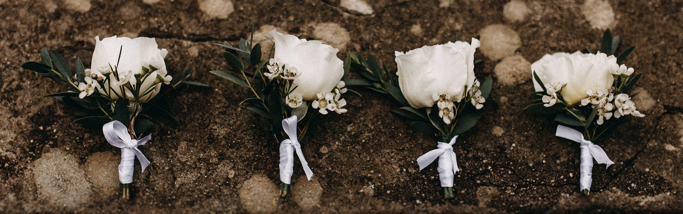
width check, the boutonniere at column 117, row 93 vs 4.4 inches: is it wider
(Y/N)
N

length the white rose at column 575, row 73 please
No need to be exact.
~2 inches

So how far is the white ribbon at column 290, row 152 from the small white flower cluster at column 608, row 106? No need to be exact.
~7 inches

